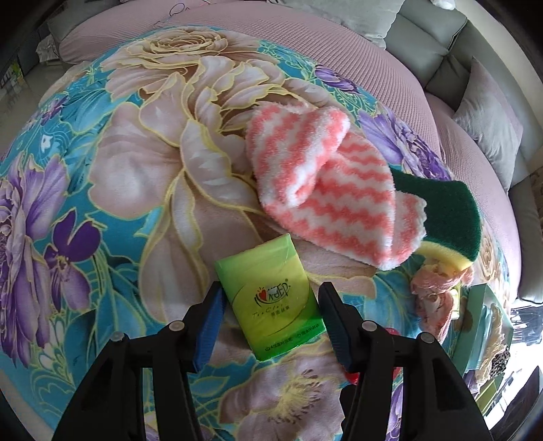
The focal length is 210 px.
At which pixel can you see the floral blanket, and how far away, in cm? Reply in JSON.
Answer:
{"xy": [135, 170], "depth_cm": 12.5}

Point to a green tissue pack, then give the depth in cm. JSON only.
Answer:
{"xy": [272, 299], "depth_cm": 10.7}

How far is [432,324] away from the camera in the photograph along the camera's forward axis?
4.77 inches

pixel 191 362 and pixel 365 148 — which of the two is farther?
pixel 365 148

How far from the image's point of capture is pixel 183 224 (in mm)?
128

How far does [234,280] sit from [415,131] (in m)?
0.350

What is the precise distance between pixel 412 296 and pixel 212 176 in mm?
198

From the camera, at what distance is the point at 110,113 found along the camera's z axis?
0.407 ft

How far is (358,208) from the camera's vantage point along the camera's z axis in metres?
0.120

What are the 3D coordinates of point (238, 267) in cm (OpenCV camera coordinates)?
(-1.7, 1.8, 11.0)

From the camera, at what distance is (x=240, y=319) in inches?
4.13

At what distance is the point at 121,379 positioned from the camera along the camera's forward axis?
43 millimetres

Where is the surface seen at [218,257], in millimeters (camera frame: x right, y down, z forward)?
(-33, 15, 129)

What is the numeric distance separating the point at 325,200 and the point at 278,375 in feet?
0.397

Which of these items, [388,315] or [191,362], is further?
[388,315]

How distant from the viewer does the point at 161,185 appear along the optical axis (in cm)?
12.9

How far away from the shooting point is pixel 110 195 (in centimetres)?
11.5

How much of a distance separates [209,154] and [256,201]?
0.051 meters

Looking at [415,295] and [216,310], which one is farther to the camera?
[415,295]
